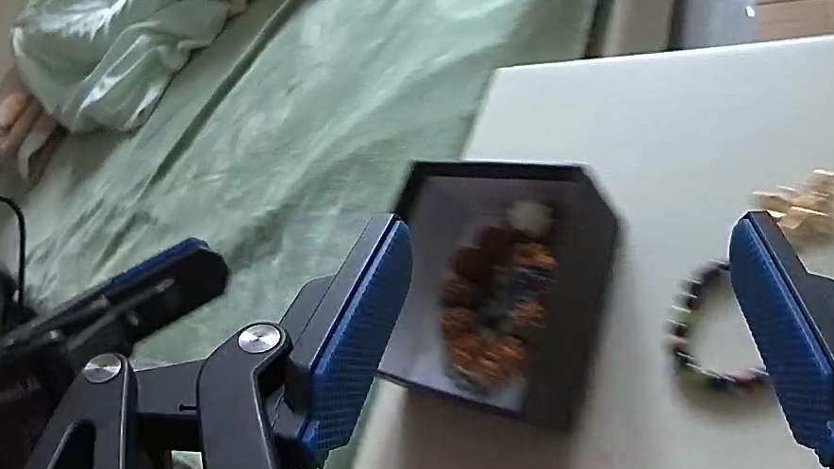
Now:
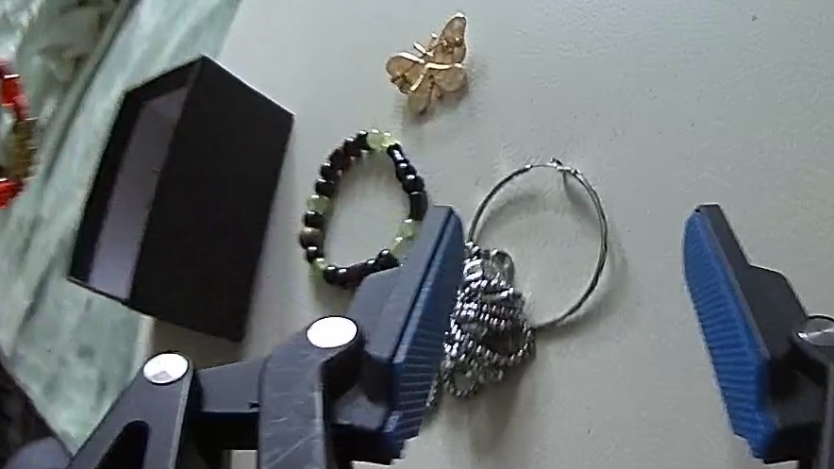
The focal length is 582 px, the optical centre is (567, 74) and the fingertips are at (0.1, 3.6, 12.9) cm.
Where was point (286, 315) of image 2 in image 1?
[639, 412]
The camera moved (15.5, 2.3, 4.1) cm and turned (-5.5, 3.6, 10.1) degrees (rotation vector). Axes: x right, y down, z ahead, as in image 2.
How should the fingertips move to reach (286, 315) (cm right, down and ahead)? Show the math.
Match in image 1: (639, 412)
Lens distortion: too large to triangulate
Depth: about 20.0 cm
Right of the camera: about -11.3 cm
Down from the camera: about 9.7 cm
From the fingertips = (right, down, depth) - fingertips = (-11.3, 9.7, 20.0) - (0.1, 3.6, 12.9) = (-11.4, 6.1, 7.1) cm
If I closed now, would that point be between the fingertips? no
